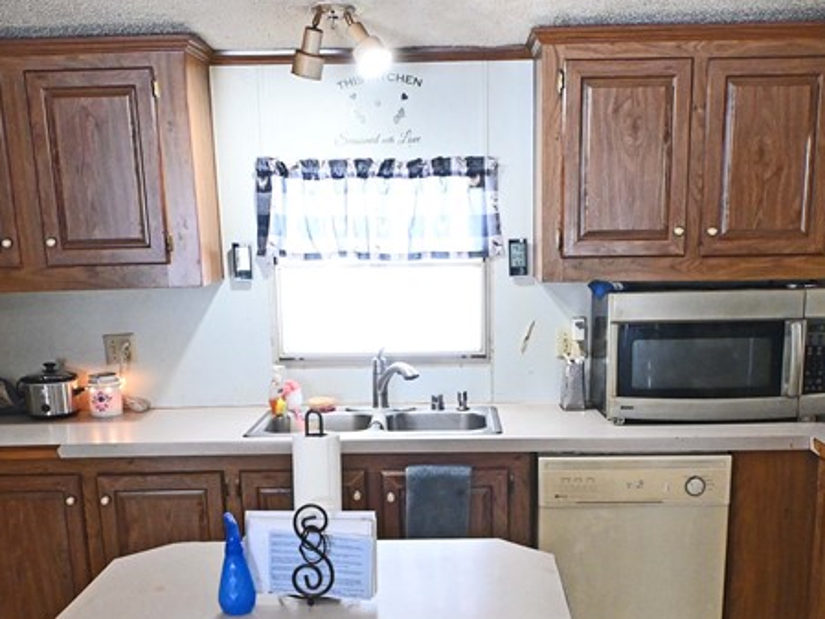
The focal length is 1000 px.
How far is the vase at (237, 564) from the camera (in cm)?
184.9
